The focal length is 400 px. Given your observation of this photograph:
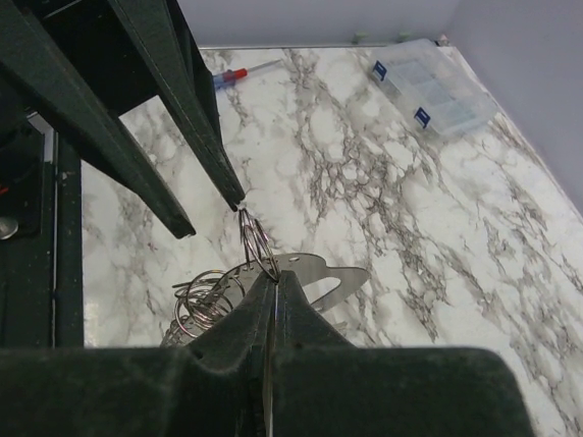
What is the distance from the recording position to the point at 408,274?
0.506 metres

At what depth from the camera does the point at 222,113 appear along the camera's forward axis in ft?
2.002

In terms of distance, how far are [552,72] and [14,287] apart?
0.816 metres

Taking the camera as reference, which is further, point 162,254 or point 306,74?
point 306,74

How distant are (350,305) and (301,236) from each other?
0.348ft

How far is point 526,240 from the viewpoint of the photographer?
1.864 feet

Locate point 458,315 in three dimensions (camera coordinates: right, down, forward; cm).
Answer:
(20.6, 12.0, 48.6)

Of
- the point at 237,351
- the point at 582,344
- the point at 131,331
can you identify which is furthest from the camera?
the point at 582,344

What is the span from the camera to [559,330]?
0.496 meters

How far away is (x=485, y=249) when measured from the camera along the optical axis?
0.549 metres

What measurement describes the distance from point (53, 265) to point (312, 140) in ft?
1.249

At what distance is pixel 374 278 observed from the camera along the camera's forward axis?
496 mm

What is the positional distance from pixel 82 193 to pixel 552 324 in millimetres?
620

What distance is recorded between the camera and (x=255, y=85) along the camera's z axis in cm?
65.7

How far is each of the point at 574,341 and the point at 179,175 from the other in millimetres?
552

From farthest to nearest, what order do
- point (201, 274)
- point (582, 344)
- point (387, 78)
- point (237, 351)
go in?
1. point (387, 78)
2. point (582, 344)
3. point (201, 274)
4. point (237, 351)

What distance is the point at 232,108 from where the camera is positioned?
62.0 centimetres

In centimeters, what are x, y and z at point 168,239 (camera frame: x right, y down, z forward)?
(-14.7, 2.6, 48.1)

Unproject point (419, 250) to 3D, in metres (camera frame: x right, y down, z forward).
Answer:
(0.171, 0.042, 0.530)

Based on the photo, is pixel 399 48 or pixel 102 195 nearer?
pixel 102 195

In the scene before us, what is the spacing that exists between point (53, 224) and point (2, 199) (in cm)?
6.4

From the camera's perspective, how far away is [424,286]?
19.71 inches

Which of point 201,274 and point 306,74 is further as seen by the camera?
point 306,74
